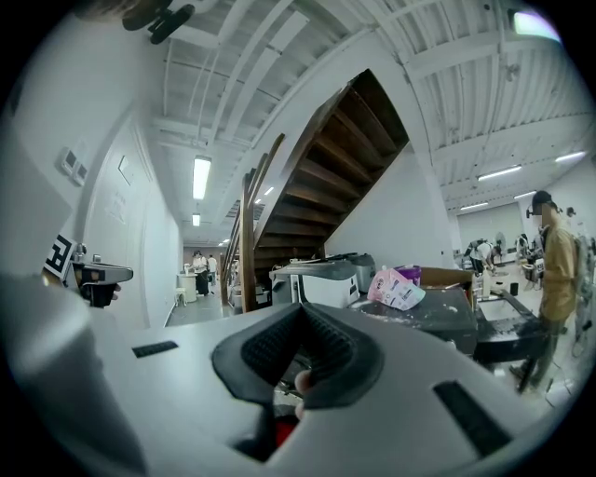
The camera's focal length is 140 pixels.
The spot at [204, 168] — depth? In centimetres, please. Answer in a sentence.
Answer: The distance between the lens and the spot at [204, 168] is 136.1cm.
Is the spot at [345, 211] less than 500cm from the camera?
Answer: yes
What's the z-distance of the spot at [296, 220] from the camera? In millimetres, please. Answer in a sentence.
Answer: Measured from the camera, the spot at [296, 220] is 1851mm away.
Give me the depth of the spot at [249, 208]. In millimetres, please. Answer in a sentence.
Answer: From where the picture was taken, the spot at [249, 208] is about 1755mm away.
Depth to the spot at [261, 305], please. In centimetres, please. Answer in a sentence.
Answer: In camera coordinates, the spot at [261, 305] has a depth of 187.9cm.
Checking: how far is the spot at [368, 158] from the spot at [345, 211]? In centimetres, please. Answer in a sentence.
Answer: From the spot at [368, 158] to the spot at [345, 211] it is 83.0cm.
